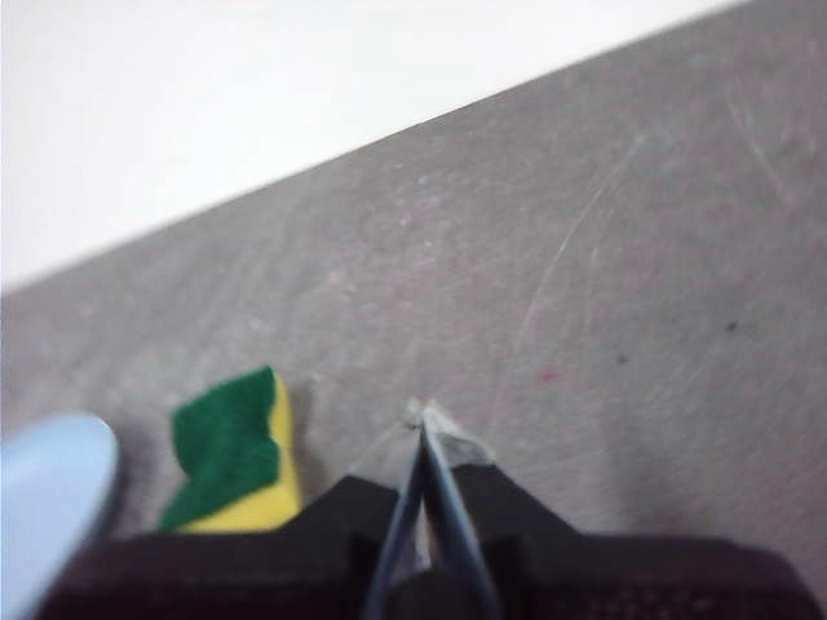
fingertips to the plate at 44,496: 25.2 centimetres to the left, then 18.5 centimetres down, then 20.2 centimetres forward
the cloth at 234,454 target offset from the gripper tips: 9.8 centimetres to the left, then 10.9 centimetres down, then 14.1 centimetres forward
